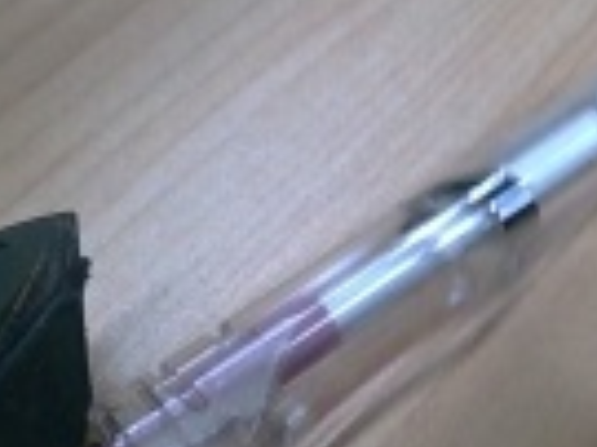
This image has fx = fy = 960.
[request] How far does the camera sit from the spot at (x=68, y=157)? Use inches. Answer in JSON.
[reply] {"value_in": 4.8}
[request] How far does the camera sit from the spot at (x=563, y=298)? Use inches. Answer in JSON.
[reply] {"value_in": 4.6}
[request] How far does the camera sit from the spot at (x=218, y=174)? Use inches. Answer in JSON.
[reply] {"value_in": 4.8}
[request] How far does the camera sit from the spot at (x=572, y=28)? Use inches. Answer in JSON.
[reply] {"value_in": 5.5}
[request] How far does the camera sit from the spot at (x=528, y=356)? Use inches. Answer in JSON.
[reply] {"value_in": 4.5}
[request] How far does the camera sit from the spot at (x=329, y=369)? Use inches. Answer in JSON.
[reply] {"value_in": 4.0}
